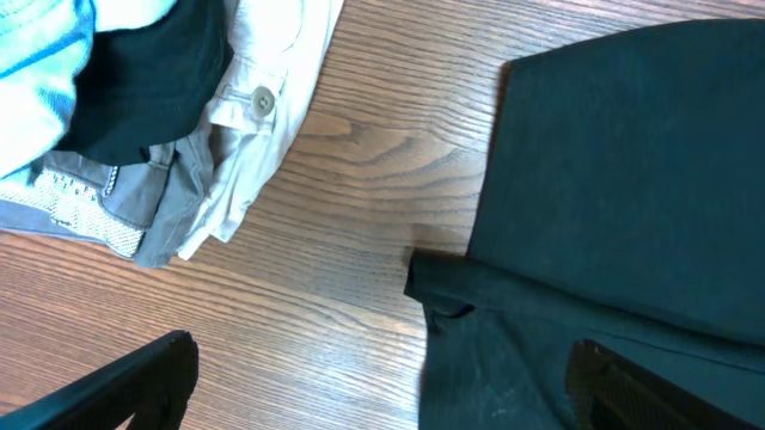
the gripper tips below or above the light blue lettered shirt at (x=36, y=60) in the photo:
Below.
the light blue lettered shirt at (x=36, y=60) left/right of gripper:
Left.
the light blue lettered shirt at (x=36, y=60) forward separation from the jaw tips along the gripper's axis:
6.4 centimetres.
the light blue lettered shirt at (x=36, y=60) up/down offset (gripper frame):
Up 6.3 centimetres.
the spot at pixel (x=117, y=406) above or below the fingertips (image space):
Below.
